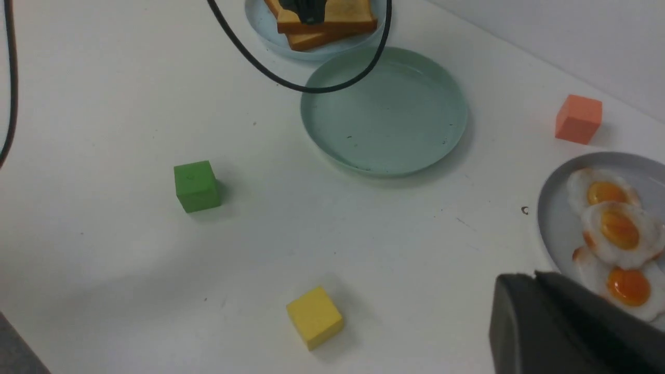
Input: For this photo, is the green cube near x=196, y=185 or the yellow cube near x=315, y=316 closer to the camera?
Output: The yellow cube
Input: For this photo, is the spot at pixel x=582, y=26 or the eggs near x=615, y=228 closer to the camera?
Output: The eggs near x=615, y=228
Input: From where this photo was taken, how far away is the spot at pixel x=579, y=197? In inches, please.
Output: About 19 inches
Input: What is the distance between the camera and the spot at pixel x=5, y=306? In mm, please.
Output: About 426 millimetres
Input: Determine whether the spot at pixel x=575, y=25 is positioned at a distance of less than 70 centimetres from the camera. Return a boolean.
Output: True
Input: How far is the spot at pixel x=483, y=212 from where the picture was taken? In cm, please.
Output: About 48 centimetres
